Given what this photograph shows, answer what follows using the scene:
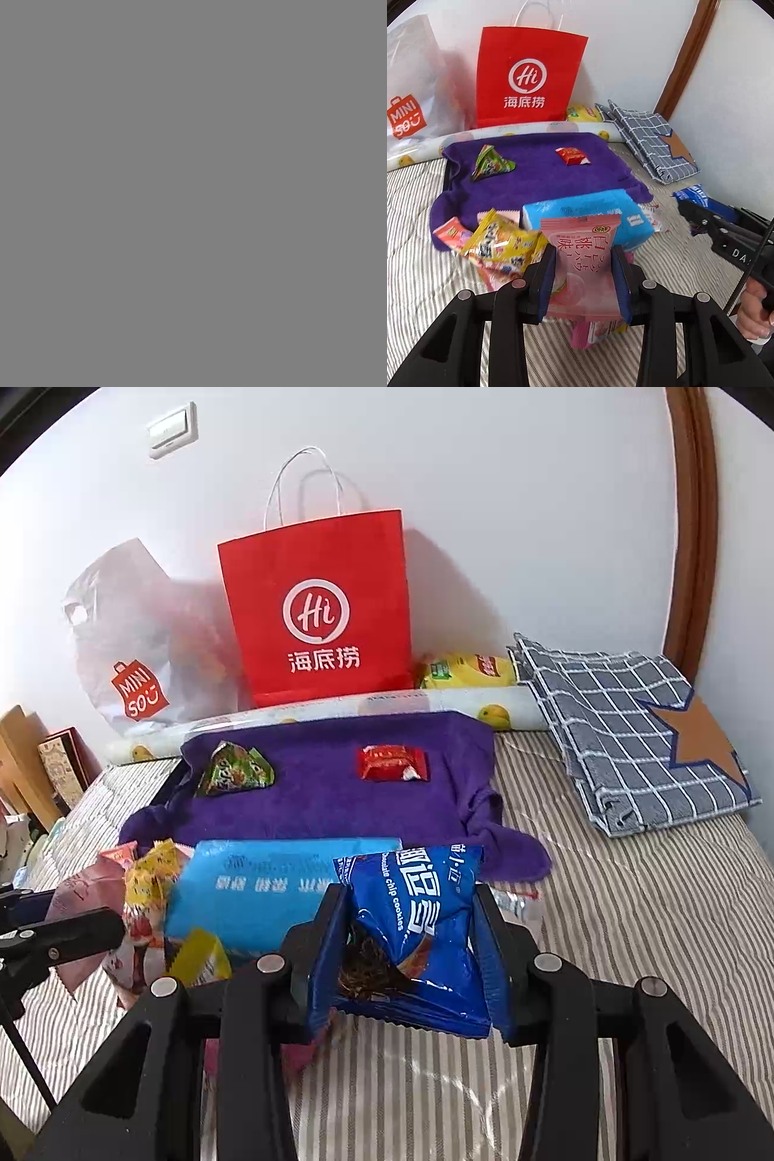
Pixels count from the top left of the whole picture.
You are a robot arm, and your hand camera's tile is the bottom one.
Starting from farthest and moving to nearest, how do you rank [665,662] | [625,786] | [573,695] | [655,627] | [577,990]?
1. [655,627]
2. [665,662]
3. [573,695]
4. [625,786]
5. [577,990]

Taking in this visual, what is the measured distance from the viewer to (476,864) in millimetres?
112

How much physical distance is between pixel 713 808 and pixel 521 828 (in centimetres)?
21.7

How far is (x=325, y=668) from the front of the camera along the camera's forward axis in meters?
0.452

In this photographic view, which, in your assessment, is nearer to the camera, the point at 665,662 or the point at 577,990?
the point at 577,990

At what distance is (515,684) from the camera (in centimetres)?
47.3

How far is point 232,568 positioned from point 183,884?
36.7cm

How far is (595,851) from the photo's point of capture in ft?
0.886

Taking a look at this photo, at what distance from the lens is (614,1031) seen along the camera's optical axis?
0.054 meters

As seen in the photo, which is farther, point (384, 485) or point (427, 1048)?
point (384, 485)

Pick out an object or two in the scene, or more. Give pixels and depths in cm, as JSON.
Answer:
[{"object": "blue cookie bag", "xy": [414, 929], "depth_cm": 9.8}]

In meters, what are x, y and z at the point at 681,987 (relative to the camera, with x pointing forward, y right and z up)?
(0.156, 0.199, -0.141)

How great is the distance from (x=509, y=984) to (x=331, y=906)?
0.055 meters

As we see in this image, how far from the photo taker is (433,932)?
0.097m

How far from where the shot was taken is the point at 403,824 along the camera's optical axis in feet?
1.021

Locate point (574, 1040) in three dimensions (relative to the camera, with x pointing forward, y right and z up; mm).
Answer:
(47, 33, -48)

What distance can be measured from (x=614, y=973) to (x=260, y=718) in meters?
0.443

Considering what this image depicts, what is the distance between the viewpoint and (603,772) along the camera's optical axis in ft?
0.957
